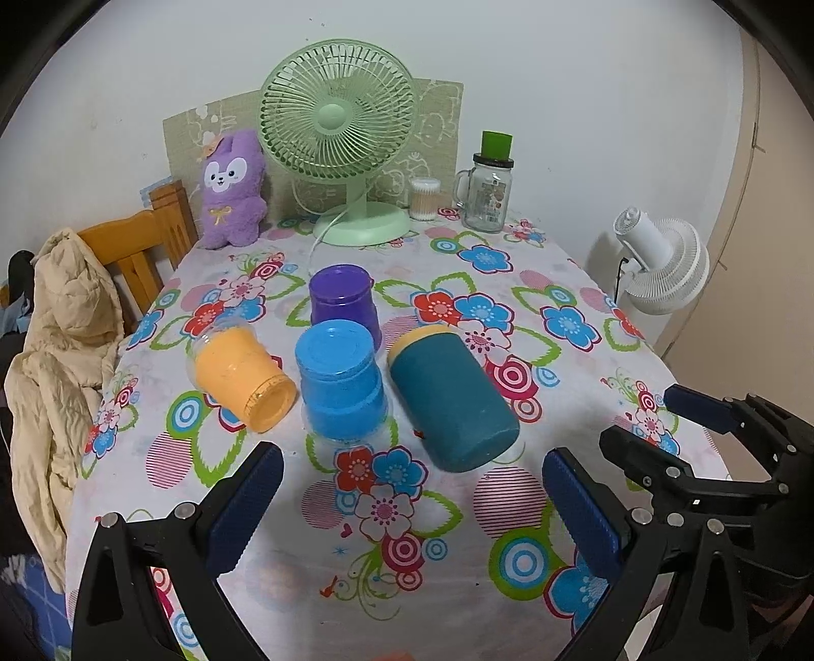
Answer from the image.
Can you measure the flowered tablecloth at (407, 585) to the green desk fan at (339, 138) (centimeters)? Just the number.
Answer: 45.4
Which has the larger distance to the camera, the blue cup at (341, 384) or the cotton swab box?
Answer: cotton swab box
From where this photo was taken, how far away is the flowered tablecloth (centimeters)? Just the number.
Answer: 16.3
Which of the green desk fan at (339, 138) and the green lid is the camera farther from?
Answer: green lid
Tell me how far into the scene the purple plush toy sits, measured from the camera. I need it in centimeters. Just the number.
Answer: 41.8
check: width of the blue cup at (341, 384) < 9 cm?
Answer: yes
length the blue cup at (341, 384) please
I need it in centimeters. Just the number.
Answer: 9.1
